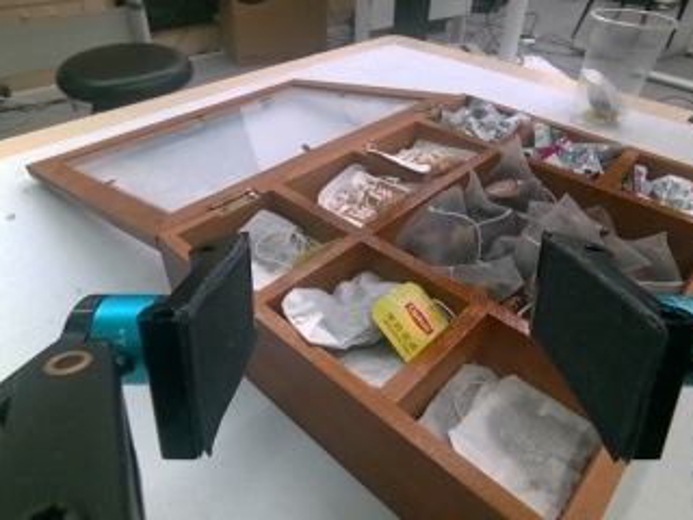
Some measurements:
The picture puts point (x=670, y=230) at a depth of 0.237 m.
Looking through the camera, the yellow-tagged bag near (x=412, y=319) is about 0.181 m away.
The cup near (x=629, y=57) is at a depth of 0.398 m.
